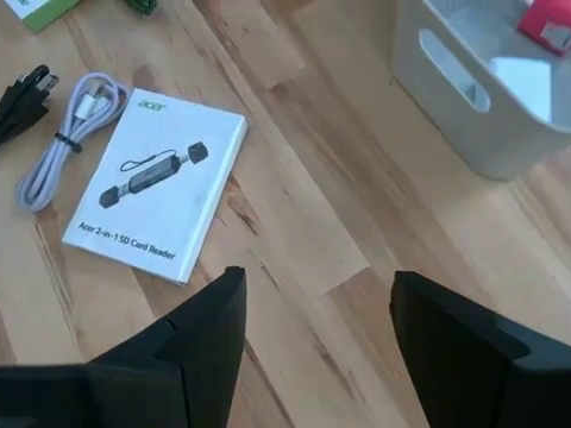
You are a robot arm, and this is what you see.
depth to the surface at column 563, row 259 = 23.6 centimeters
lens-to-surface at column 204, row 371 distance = 6.8 centimeters
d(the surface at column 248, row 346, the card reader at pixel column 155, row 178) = 12.2 centimeters
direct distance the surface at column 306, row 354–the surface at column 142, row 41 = 26.6 centimeters
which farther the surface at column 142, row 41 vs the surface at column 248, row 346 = the surface at column 142, row 41
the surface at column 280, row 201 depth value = 25.8 centimeters
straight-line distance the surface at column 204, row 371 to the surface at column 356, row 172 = 21.0 centimeters
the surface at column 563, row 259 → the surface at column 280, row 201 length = 18.0 centimeters
